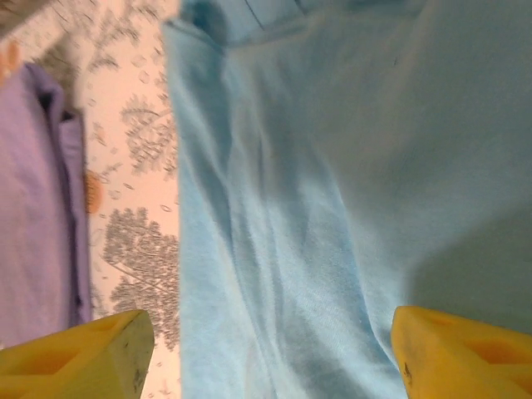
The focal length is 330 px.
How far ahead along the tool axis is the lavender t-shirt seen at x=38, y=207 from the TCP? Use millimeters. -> 133 millimeters
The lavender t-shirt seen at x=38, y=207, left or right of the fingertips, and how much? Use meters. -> left 0.162 meters
